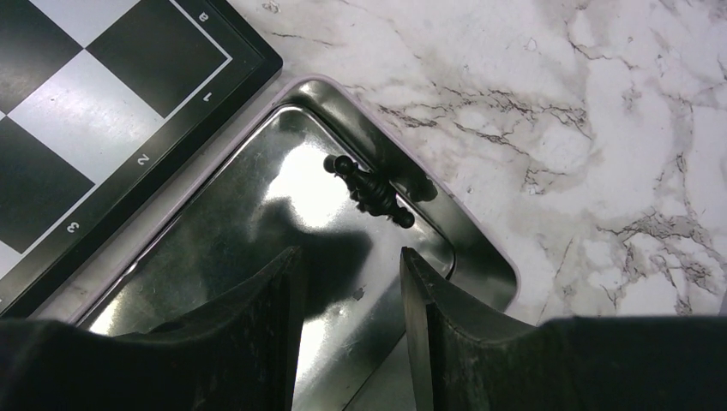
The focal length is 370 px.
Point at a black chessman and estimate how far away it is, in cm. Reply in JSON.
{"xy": [372, 190], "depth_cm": 16.2}
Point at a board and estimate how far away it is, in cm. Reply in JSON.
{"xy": [129, 73], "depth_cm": 12.6}
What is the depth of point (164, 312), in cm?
14.8
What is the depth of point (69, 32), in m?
0.12
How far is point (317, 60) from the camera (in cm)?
16.1
